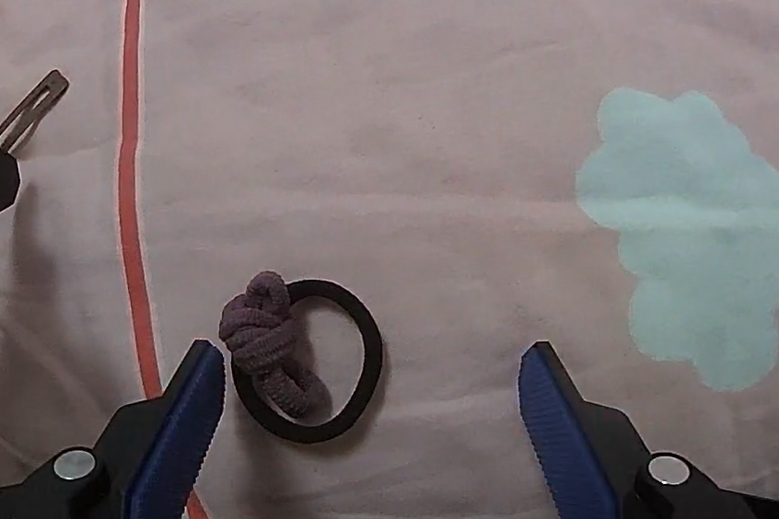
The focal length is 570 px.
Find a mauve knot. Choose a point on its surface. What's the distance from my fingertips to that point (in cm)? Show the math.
Where the fingertips would meet: at (374, 381), depth ≈ 12.9 cm
Mauve knot: at (256, 328), depth ≈ 12.3 cm
Forward = object depth − fingertip depth = 12.3 − 12.9 = -0.6 cm
Right of the fingertips ≈ -2.6 cm
Down from the fingertips ≈ -1.3 cm
Straight-line distance = √(forward² + right² + down²) = √((-0.6)² + (-2.6)² + (-1.3)²) = 3.0 cm
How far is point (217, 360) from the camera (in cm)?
11.4
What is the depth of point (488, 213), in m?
0.131
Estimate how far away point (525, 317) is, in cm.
12.4
